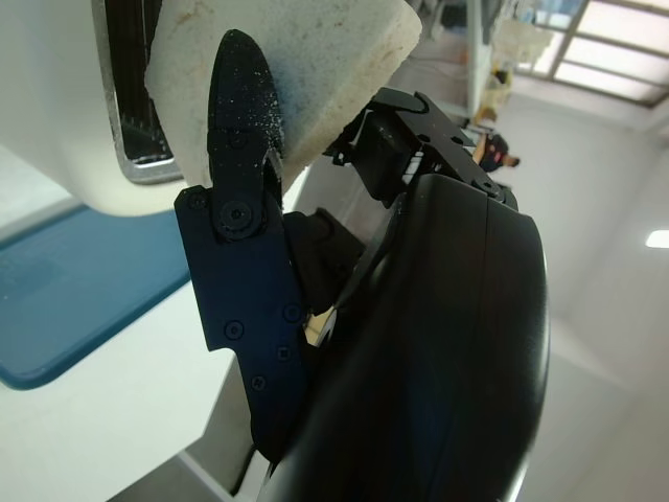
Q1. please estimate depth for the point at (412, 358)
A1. 56 millimeters

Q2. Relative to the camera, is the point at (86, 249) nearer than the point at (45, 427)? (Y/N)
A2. Y

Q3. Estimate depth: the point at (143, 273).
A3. 400 millimeters

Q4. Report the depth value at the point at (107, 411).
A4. 453 millimeters

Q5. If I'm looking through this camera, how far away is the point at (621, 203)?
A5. 3052 millimeters

